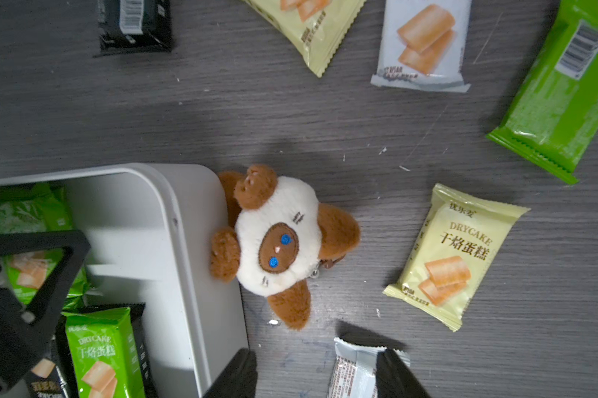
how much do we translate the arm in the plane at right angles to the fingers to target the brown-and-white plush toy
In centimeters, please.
2.5 centimetres to the left; 1.6 centimetres up
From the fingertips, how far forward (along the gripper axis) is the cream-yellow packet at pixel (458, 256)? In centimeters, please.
6.8 centimetres
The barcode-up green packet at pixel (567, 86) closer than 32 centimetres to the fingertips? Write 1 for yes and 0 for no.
1
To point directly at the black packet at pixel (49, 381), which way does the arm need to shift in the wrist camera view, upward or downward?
down
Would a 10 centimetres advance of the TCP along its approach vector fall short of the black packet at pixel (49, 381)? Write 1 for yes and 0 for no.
0
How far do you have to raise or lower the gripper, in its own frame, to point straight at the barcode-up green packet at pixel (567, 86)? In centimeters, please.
8.7 centimetres up
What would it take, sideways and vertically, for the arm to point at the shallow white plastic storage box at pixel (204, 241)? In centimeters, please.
7.3 centimetres to the left; 0.8 centimetres up
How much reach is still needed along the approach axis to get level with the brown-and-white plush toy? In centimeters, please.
6.4 centimetres
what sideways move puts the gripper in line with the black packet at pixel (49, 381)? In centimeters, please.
20.9 centimetres to the left
